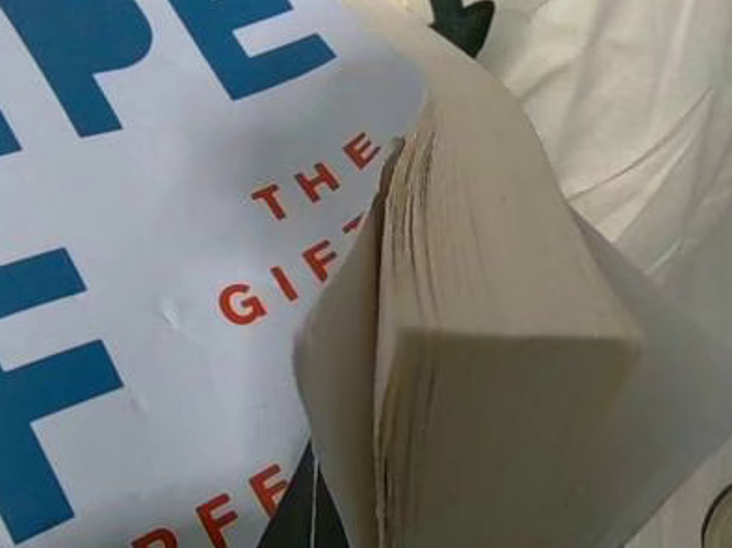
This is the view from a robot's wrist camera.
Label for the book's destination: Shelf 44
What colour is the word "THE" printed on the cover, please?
The word "THE" is printed in orange-red.
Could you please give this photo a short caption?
Thick book over a printed cover
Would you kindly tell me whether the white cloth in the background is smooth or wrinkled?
Wrinkled
What's the depth of the book at pixel (4, 251) in this frame? Roughly is fine.
~11 cm
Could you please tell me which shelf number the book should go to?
The book should go to shelf 44.
